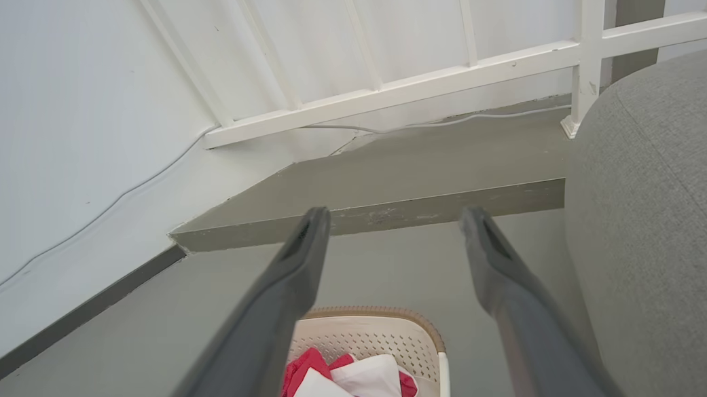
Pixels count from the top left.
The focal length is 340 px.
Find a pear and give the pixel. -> not found
